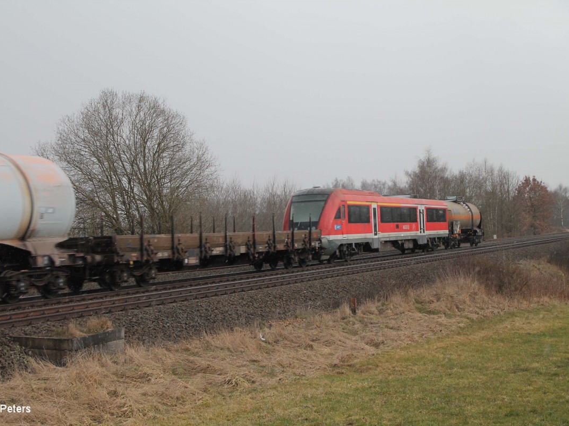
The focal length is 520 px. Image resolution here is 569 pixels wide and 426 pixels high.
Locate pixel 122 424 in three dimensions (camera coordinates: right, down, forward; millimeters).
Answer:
(-1920, 2504, 6179)

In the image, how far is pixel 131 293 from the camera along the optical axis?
14810 millimetres

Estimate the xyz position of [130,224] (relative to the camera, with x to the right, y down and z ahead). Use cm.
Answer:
(-887, 69, 3012)

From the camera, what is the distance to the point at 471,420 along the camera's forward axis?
5.91 meters

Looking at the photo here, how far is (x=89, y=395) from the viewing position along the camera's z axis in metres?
6.78

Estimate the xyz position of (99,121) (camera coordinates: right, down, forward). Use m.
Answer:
(-11.04, -5.47, 31.21)

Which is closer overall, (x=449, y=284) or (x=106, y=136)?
(x=449, y=284)

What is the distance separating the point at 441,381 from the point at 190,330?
5636 millimetres

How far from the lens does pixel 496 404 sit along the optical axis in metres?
6.49

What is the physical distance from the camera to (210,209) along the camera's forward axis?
38.3 m

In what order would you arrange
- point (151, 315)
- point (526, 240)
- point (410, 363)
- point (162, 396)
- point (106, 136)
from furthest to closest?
1. point (526, 240)
2. point (106, 136)
3. point (151, 315)
4. point (410, 363)
5. point (162, 396)

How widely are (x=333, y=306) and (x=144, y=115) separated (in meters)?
21.7

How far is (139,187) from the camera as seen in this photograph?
101 ft

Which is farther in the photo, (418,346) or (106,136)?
(106,136)

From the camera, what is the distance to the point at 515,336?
11.4 m

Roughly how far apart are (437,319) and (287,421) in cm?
797

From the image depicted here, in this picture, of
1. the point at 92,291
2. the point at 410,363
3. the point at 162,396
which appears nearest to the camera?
the point at 162,396

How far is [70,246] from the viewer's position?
14.7 metres

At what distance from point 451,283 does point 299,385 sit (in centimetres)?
1093

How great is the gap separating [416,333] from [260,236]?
8946mm

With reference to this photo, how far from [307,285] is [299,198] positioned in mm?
7577

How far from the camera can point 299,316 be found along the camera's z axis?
518 inches

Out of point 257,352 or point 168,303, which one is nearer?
point 257,352
